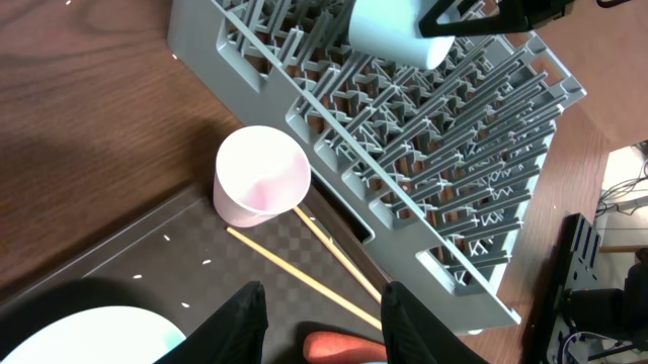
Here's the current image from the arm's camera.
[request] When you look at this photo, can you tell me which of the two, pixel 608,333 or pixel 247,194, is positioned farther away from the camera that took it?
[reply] pixel 608,333
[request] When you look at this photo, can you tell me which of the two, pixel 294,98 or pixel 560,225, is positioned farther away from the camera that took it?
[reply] pixel 560,225
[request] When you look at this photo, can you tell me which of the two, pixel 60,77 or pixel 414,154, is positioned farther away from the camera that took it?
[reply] pixel 414,154
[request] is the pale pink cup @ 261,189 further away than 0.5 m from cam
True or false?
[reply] false
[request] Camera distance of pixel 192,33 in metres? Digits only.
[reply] 0.324
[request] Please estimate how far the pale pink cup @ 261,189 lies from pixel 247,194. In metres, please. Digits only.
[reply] 0.017
